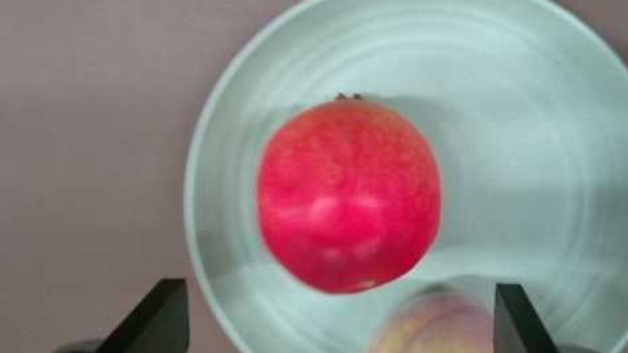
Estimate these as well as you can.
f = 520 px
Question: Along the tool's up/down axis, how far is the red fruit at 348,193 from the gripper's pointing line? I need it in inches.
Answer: up 0.8

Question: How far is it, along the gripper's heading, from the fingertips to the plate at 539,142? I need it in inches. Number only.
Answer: 4.0

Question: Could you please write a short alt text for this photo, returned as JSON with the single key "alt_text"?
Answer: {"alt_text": "A red pomegranate and a partly visible yellowish-pink fruit on a pale green plate, with dark gripper fingers at the bottom edge."}

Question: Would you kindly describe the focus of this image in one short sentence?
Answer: The image is rather soft and slightly blurry, with little fine detail.

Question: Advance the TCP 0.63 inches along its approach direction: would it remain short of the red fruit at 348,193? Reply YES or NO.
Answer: YES

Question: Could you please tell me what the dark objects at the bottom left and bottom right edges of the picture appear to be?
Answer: The fingers of a gripper

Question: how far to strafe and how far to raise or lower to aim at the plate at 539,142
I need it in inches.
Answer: right 3.6; up 1.1

